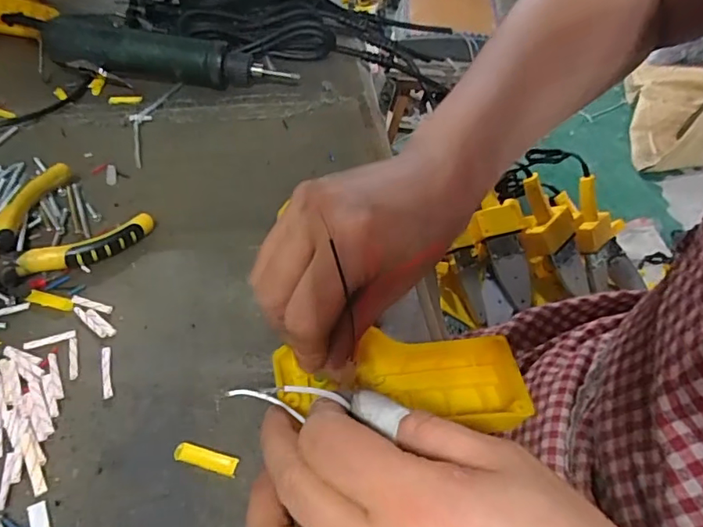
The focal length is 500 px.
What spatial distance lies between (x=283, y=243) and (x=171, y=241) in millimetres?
148

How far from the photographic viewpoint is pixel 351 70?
54.0cm

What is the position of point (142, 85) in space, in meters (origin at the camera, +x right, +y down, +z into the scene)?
(-0.212, -0.180, 0.492)

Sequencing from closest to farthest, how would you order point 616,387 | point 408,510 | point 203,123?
point 408,510 < point 616,387 < point 203,123

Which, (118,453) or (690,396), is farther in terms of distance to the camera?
(118,453)

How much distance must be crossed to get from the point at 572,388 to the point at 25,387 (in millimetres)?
319

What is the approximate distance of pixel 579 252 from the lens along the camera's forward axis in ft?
3.74

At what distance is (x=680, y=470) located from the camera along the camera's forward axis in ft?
0.69

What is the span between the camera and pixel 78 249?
305 mm

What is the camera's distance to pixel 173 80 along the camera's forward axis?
0.49 metres

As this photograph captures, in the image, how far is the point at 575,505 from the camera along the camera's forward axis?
0.15 metres

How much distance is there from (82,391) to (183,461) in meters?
0.07

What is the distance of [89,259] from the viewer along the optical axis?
1.022 feet

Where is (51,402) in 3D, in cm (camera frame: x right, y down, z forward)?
(-15.5, 7.1, 24.2)

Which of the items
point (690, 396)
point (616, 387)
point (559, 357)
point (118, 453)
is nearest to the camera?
point (690, 396)

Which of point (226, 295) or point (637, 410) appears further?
point (226, 295)

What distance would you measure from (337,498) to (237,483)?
0.09 m

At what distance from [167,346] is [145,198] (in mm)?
142

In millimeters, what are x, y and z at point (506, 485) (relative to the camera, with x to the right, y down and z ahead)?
(44, 65, 150)

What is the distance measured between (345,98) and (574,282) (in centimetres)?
82.1

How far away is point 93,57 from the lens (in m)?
0.47

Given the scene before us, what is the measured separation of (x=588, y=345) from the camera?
354mm

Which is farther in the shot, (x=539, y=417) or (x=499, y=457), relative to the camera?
(x=539, y=417)
